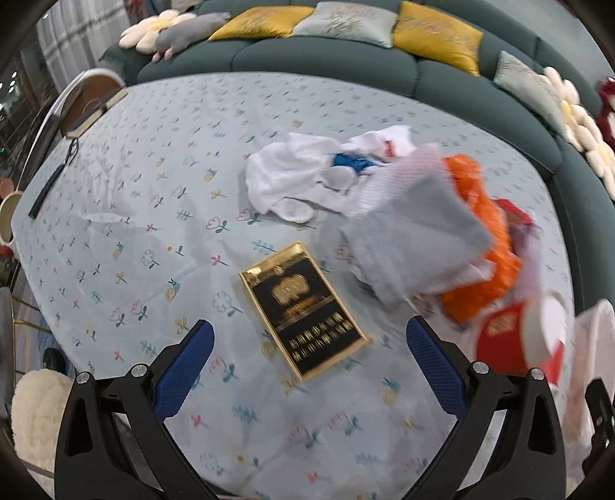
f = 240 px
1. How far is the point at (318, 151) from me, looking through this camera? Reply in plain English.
Relative to the camera, the point at (318, 151) sits at a depth of 20.8 centimeters.
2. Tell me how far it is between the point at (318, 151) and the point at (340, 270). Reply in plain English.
A straight line from the point at (318, 151) to the point at (340, 270) would be 11.2 centimeters long.
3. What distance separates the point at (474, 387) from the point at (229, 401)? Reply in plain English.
The vector from the point at (474, 387) to the point at (229, 401) has a length of 15.5 centimeters.
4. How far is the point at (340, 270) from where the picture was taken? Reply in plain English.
The z-distance from the camera to the point at (340, 270) is 19.1 centimeters.
